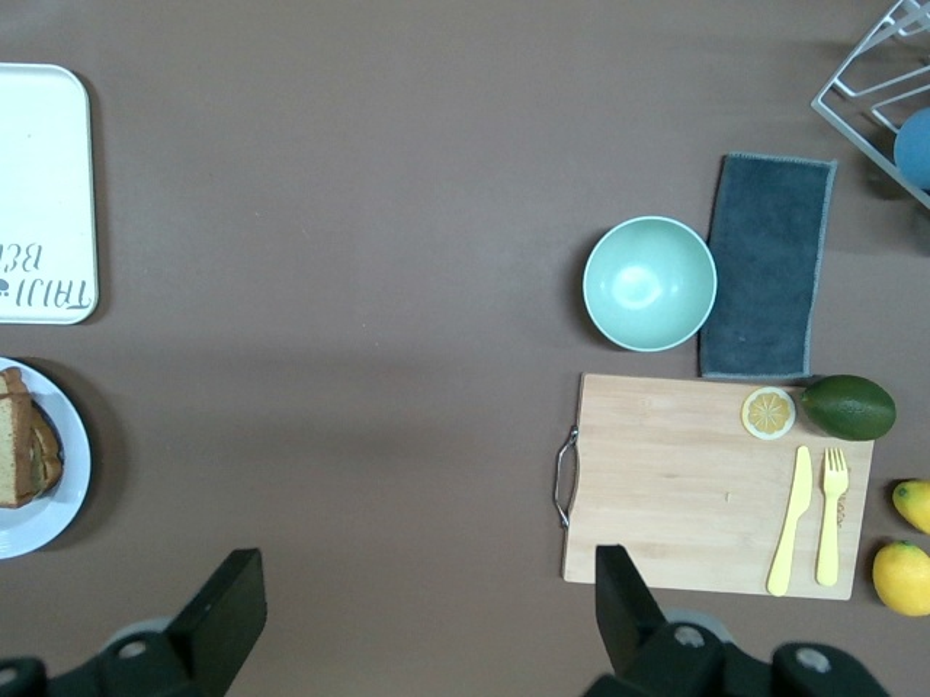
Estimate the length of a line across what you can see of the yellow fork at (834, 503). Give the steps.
Physical size ≈ 15.7 cm
Opposite edges: (828, 586), (838, 449)
Size in pixels = √((838 − 828)² + (586 − 449)²) = 137 px
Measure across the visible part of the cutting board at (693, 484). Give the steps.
Physical size ≈ 32.5 cm
Opposite edges: (576, 477), (865, 496)
Size in pixels = √((865 − 576)² + (496 − 477)²) = 290 px
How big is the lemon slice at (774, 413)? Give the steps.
Physical size ≈ 5.9 cm
Opposite edges: (741, 413), (795, 413)
Size in pixels = 795 − 741 = 54 px
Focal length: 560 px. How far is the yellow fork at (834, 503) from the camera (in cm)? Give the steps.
Depth = focal length × physical size / size in pixels = 560 × 15.7 / 137 = 64.2 cm
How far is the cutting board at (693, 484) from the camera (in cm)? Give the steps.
Depth = focal length × physical size / size in pixels = 560 × 32.5 / 290 = 62.8 cm
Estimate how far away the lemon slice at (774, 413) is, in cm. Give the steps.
Depth = focal length × physical size / size in pixels = 560 × 5.9 / 54 = 61.2 cm
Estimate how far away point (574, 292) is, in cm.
60.7
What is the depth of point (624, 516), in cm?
62.2
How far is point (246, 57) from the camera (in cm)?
58.2
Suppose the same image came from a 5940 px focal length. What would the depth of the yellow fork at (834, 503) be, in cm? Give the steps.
Depth = focal length × physical size / size in pixels = 5940 × 15.7 / 137 = 680.7 cm
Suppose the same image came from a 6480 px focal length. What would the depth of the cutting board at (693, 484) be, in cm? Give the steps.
Depth = focal length × physical size / size in pixels = 6480 × 32.5 / 290 = 726.2 cm
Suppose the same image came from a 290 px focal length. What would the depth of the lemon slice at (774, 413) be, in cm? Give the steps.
Depth = focal length × physical size / size in pixels = 290 × 5.9 / 54 = 31.7 cm
